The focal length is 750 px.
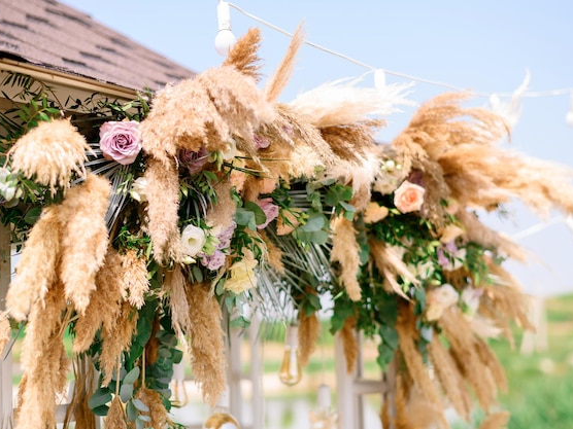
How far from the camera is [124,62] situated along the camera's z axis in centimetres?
244

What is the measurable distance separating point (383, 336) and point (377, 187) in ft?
1.86

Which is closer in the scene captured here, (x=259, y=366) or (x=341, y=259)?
(x=341, y=259)

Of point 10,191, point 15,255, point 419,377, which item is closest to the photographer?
point 10,191

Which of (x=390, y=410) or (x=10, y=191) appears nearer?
(x=10, y=191)

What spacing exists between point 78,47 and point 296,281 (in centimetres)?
105

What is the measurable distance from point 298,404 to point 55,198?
912 centimetres

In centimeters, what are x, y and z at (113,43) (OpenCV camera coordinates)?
(-60, -60, 261)

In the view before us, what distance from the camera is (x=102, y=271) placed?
5.42 feet

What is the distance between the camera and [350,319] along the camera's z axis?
9.00 ft

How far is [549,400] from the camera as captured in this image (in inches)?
364

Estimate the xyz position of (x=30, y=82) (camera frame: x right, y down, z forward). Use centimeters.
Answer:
(-63, -32, 183)

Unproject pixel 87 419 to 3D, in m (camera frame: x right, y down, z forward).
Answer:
(-0.53, 0.55, 1.99)

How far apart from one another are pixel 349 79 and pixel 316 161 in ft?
0.87

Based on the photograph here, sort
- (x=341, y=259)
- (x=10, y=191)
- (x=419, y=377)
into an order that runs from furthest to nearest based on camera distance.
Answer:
(x=419, y=377)
(x=341, y=259)
(x=10, y=191)

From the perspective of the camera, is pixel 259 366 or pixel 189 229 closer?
pixel 189 229

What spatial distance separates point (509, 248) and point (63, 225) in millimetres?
1773

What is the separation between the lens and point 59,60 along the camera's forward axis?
6.26 feet

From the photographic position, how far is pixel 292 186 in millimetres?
2339

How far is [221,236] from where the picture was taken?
1.87 m

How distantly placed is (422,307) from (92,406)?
1.29 metres

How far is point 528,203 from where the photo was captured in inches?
107

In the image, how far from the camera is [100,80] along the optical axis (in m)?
1.90
